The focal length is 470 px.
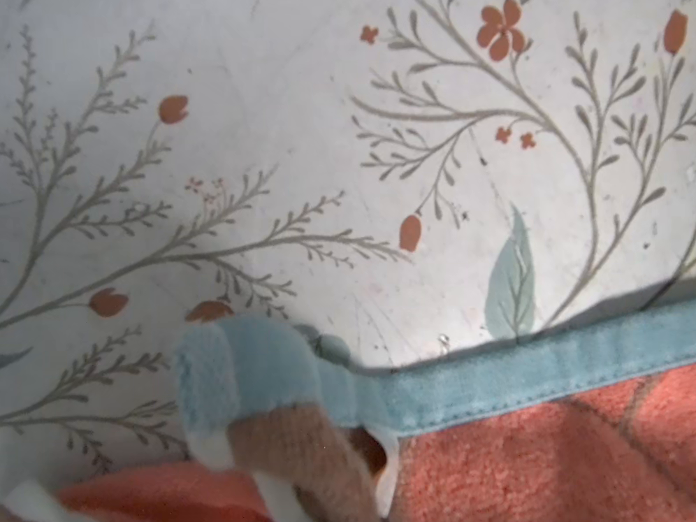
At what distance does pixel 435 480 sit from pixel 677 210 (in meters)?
0.095

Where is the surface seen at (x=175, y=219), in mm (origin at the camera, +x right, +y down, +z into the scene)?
(-40, -9, 111)

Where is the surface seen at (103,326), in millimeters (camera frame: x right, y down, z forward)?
(-57, 15, 112)

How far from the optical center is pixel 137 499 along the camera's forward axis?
11.1 centimetres

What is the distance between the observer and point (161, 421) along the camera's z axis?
11.6 cm

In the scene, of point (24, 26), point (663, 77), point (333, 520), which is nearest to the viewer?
point (333, 520)

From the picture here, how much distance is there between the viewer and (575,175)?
123mm

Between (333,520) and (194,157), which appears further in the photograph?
(194,157)

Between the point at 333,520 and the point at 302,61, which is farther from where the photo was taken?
the point at 302,61

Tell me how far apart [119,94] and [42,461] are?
0.272ft

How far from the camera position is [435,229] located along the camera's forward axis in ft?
0.392

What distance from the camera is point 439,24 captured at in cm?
11.4

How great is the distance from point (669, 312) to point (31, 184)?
0.163 metres

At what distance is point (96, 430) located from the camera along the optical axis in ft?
0.374

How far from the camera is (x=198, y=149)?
0.110 m

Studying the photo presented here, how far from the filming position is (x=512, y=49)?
117 mm

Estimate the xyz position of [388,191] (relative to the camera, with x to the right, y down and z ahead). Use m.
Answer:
(0.010, -0.016, 0.117)

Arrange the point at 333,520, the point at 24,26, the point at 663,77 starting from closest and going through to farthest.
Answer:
the point at 333,520
the point at 24,26
the point at 663,77

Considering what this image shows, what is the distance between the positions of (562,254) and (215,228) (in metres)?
0.090

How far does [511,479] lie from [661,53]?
11.0cm

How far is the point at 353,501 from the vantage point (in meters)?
0.079

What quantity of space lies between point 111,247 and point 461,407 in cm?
9.4
